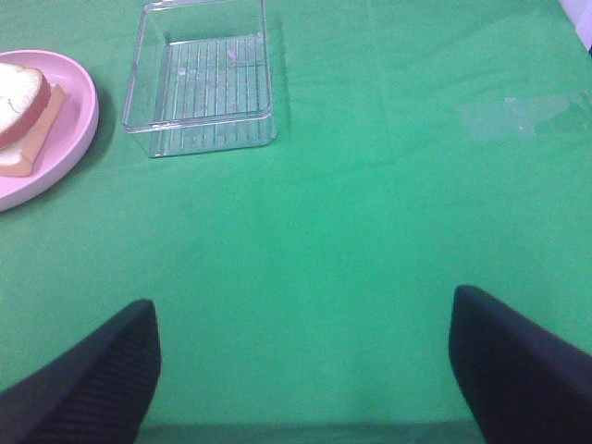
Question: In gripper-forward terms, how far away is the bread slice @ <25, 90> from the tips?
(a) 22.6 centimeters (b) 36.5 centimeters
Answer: (b)

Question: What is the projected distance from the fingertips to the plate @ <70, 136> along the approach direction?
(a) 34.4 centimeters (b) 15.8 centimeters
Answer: (a)

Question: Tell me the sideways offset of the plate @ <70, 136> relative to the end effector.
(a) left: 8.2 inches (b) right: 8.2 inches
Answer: (a)

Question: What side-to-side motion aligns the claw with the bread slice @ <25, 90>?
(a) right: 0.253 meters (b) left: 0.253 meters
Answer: (b)

